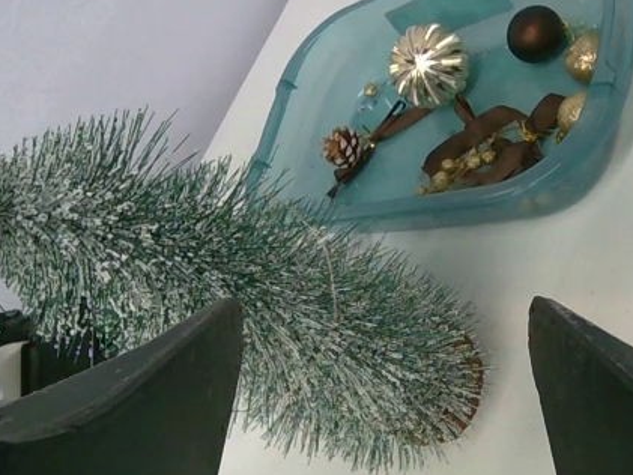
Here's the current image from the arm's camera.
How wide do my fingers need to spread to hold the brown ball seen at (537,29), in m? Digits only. 0.048
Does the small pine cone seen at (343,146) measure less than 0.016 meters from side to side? no
